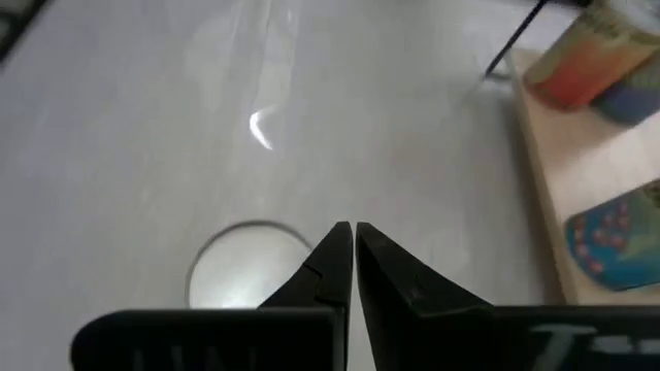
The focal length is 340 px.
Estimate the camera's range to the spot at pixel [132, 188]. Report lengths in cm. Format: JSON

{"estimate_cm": 26.7}

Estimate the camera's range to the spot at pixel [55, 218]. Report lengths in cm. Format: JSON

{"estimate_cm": 24.9}

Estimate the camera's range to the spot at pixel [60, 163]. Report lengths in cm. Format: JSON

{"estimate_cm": 26.6}

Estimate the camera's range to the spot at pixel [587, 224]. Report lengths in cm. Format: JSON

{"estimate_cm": 26.0}

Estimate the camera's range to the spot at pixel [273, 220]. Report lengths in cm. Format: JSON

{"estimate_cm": 27.5}

